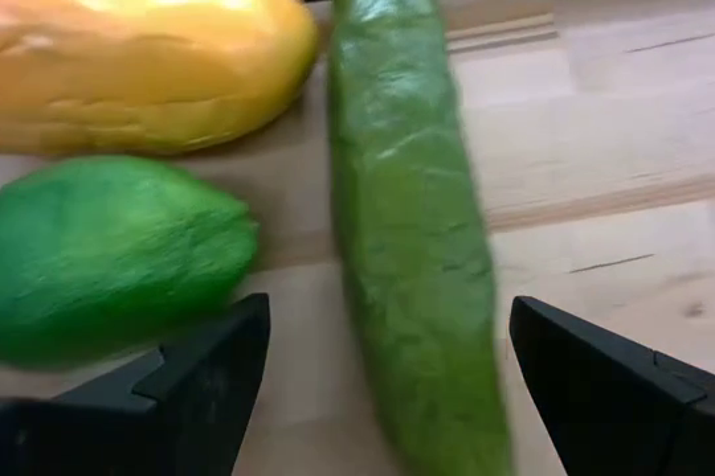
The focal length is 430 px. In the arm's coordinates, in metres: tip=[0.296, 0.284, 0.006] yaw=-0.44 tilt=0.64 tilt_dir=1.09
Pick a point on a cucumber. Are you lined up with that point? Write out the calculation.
Cucumber: at (417, 238)
Spot straight below the gripper: (399, 316)
Gap right in the image ≈ 0.002 m
Gap up in the image ≈ 0.016 m
Image right, in the arm's axes = (cos(yaw), sin(yaw)) = (cos(-0.44), sin(-0.44)) = (0.905, -0.426)
Image up, in the arm's axes = (-sin(yaw), cos(yaw)) = (0.426, 0.905)
Move = gap right × image right + gap up × image up = 0.002 × (0.905, -0.426) + 0.016 × (0.426, 0.905) = (0.009, 0.014) m
New position = tip + move = (0.296, 0.284) + (0.009, 0.014) = (0.305, 0.298) m
Length of the move = √(0.009² + 0.014²) = 0.017 m
Lined up (within 0.02 m)? 0.017 < 0.02, so yes
